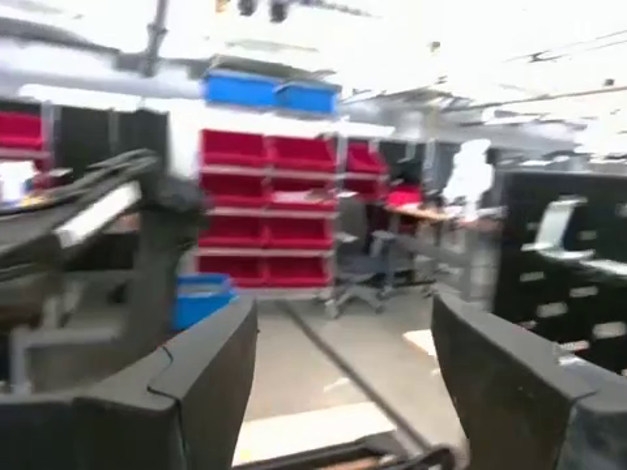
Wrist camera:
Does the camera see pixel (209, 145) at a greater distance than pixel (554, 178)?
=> Yep.
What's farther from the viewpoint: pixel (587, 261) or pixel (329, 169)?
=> Pixel (329, 169).
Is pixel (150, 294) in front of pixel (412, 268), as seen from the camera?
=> Yep.
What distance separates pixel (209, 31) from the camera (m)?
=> About 3.79 m.
